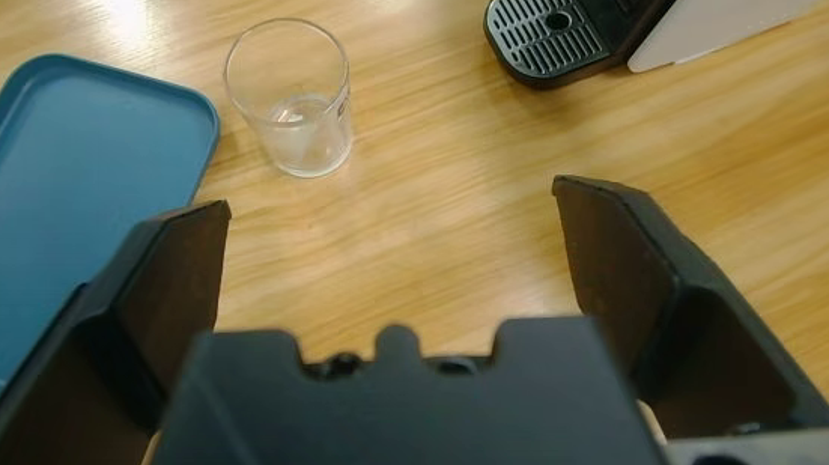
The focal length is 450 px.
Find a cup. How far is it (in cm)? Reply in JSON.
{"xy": [286, 69], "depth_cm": 32.5}
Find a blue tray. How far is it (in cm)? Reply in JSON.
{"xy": [85, 149], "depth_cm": 33.2}
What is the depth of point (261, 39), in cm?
27.2
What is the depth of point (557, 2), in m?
0.342
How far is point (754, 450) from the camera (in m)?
0.048
